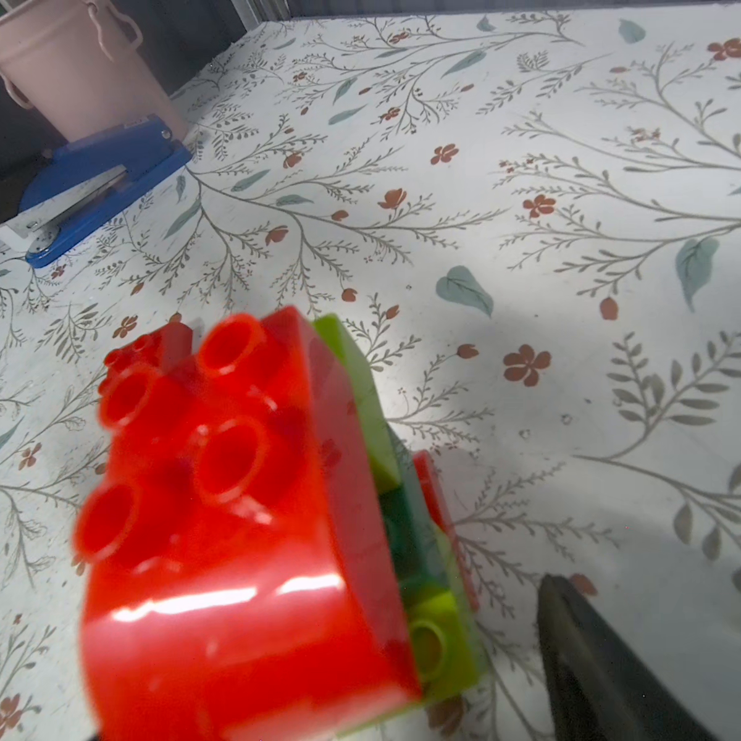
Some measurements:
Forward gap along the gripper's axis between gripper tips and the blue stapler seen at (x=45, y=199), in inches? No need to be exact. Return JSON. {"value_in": 11}
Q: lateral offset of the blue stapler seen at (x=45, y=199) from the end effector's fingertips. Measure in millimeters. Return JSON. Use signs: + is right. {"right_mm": -277}
